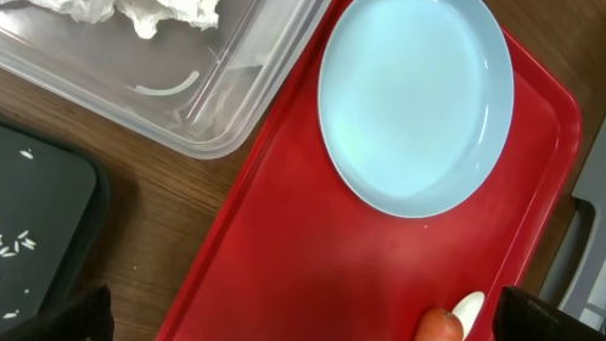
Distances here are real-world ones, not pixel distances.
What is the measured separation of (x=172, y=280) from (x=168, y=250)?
0.021 meters

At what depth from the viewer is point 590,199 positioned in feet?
1.316

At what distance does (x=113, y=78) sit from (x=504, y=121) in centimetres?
30.3

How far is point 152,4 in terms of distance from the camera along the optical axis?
21.6cm

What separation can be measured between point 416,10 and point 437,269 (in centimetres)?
22.2

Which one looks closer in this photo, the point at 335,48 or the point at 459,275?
the point at 335,48

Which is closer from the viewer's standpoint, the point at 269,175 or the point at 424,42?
the point at 269,175

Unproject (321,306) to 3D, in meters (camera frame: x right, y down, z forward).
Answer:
(0.015, 0.107, 0.312)

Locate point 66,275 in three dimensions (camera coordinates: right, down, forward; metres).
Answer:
(-0.142, 0.063, 0.238)

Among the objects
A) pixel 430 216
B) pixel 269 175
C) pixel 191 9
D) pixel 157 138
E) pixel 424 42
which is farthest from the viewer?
pixel 430 216

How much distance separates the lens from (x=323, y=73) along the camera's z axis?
275 millimetres

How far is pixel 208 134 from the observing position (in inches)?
10.06

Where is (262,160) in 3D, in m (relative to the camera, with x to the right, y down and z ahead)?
(-0.028, -0.007, 0.276)

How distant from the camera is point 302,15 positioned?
16.8 centimetres

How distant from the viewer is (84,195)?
235 millimetres

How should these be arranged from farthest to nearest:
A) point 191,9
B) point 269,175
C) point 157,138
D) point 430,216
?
point 430,216 > point 269,175 > point 157,138 > point 191,9

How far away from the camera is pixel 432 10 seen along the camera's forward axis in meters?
0.310

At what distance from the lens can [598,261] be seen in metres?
0.374

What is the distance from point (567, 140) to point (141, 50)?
1.294 feet

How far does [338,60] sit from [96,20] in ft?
0.513

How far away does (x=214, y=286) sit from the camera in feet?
0.902

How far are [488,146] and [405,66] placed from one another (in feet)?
0.343

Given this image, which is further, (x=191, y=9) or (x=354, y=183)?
(x=354, y=183)
